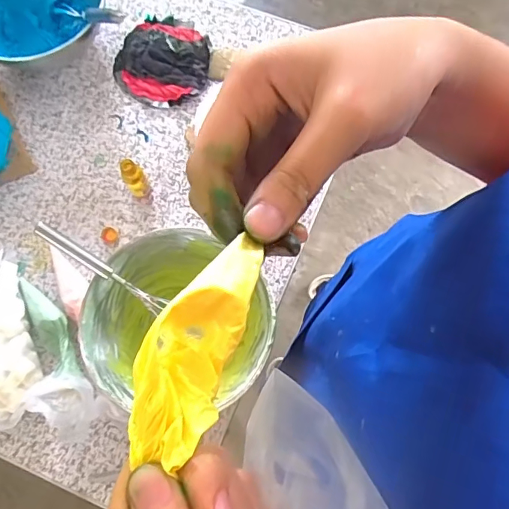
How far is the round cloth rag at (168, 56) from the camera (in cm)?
75.6
